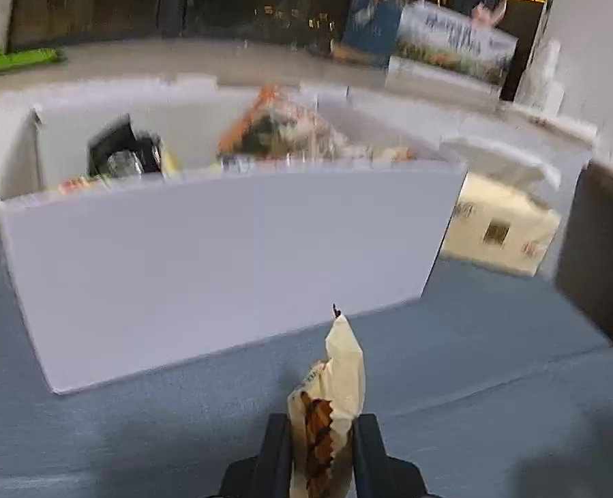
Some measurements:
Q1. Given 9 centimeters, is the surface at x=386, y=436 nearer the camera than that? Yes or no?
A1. no

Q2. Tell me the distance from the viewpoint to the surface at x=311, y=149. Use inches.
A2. 12.9

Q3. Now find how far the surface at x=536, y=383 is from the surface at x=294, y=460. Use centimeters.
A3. 23.8

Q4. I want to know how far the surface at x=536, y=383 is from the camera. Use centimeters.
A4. 27.1

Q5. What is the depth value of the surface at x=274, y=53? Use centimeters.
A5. 67.5

